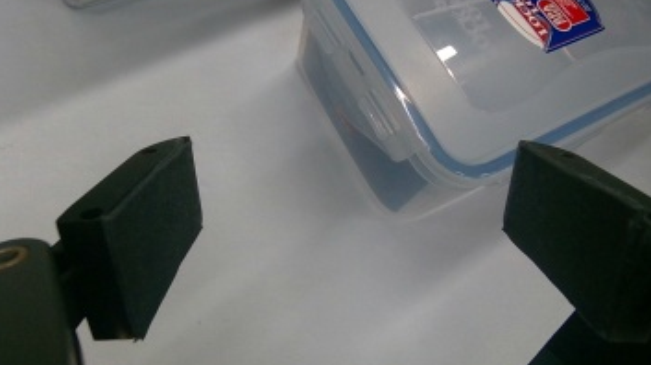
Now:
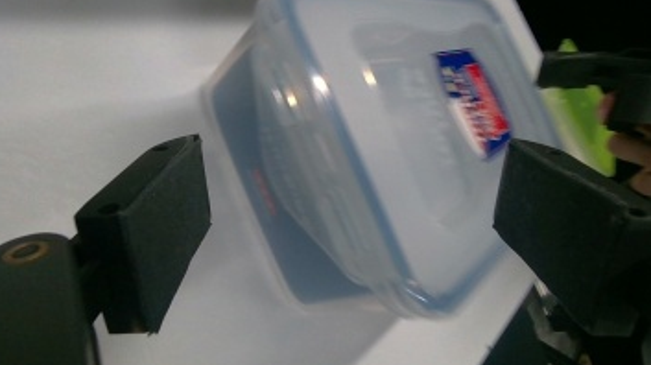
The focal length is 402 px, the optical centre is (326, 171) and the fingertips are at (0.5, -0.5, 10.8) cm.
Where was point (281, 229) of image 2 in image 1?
[358, 145]
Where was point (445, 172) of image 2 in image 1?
[494, 68]
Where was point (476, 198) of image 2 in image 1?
[536, 84]
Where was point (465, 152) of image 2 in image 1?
[524, 46]
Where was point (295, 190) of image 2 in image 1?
[353, 108]
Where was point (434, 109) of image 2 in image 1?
[477, 16]
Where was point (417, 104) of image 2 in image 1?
[459, 16]
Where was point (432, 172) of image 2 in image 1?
[477, 70]
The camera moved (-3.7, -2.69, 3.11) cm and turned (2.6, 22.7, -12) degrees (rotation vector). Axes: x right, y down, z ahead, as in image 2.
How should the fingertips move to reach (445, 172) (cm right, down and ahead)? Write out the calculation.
Match in image 1: (494, 68)
Lens distortion: small
With the camera's turn undone = (494, 68) rotated by (-2.6, -22.7, 12) degrees = (340, 113)
Shift in x = 340 - 445 = -105 px
Pixels from centre = 340 - 326 = 14 px
Depth = (focal length × move right - pixels from centre × move ahead) / shift = (402 × (-3.7) - 14 × 3.11) / (-105) = (-1487.4 - 43.54) / (-105) = -1530.94 / (-105) = 14.6 cm
Right of the camera = (x - centre x) × depth / focal length = (445 - 326) × 14.6 / 402 = 4.3 cm
Down from the camera = (y - centre y) × depth / focal length = (172 - 171) × 14.6 / 402 = 0.0 cm
Offset = (right, down, depth) - fingertips = (4.3, 0.0, 14.6) - (0.5, -0.5, 10.8) = (3.8, 0.5, 3.8) cm
If I closed now, would that point be between the fingertips? no
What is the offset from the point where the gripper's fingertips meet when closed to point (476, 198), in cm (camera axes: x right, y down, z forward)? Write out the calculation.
Match in image 1: (536, 84)
Lens distortion: small
With the camera's turn undone = (536, 84) rotated by (-2.6, -22.7, 12) degrees = (370, 136)
Shift in x = 370 - 476 = -106 px
Pixels from centre = 370 - 326 = 44 px
Depth = (focal length × move right - pixels from centre × move ahead) / shift = (402 × (-3.7) - 44 × 3.11) / (-106) = (-1487.4 - 136.84) / (-106) = -1624.24 / (-106) = 15.3 cm
Right of the camera = (x - centre x) × depth / focal length = (476 - 326) × 15.3 / 402 = 5.7 cm
Down from the camera = (y - centre y) × depth / focal length = (198 - 171) × 15.3 / 402 = 1.0 cm
Offset = (right, down, depth) - fingertips = (5.7, 1.0, 15.3) - (0.5, -0.5, 10.8) = (5.2, 1.5, 4.5) cm
If I closed now, would that point be between the fingertips? no
